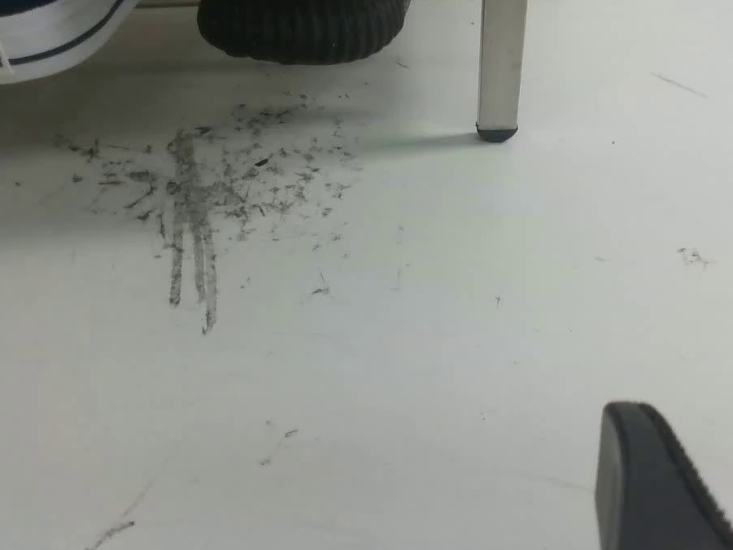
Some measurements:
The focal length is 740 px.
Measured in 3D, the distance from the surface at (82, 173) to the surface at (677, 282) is 29.2 centimeters.
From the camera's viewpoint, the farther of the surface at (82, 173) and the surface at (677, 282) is the surface at (82, 173).
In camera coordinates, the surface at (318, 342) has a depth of 29.4 centimeters.
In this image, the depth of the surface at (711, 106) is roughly 38.9 centimeters.
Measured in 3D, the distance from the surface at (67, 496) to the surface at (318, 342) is 10.2 centimeters.
